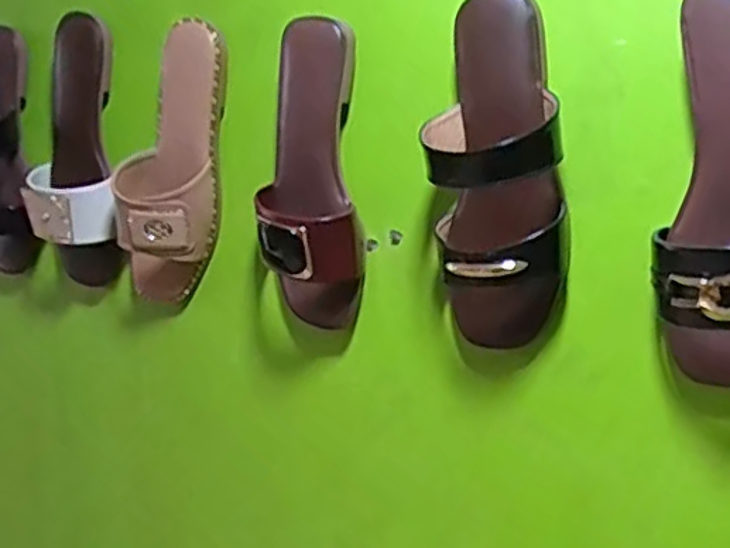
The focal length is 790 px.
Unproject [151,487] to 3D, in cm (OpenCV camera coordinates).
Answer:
(-20.6, 20.7, 76.0)

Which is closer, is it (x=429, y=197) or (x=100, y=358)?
(x=429, y=197)

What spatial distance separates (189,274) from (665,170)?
408 mm

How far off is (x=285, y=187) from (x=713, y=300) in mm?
335

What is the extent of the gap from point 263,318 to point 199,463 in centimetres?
16.6

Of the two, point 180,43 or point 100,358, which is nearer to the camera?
point 180,43

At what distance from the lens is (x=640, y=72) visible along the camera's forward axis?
1.691ft

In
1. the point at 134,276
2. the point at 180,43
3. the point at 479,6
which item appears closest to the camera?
the point at 479,6

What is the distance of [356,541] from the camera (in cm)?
65.1

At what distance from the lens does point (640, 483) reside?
0.544m

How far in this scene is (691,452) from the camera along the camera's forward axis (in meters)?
0.520

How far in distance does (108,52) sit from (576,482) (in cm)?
56.7

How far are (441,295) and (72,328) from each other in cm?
43.7

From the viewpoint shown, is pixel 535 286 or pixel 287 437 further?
pixel 287 437

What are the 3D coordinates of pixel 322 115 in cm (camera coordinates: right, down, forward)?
(-3.3, -12.4, 61.1)

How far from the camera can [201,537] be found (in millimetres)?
743

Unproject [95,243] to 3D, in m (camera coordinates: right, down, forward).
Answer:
(-0.253, -0.028, 0.736)

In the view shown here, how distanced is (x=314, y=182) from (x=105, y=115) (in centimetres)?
25.5

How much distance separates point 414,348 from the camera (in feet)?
2.008

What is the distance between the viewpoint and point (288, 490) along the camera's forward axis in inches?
27.07

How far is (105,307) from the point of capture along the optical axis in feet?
2.594

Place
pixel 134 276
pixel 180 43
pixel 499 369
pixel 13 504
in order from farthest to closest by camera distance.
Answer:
pixel 13 504 → pixel 134 276 → pixel 180 43 → pixel 499 369

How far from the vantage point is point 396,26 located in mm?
589
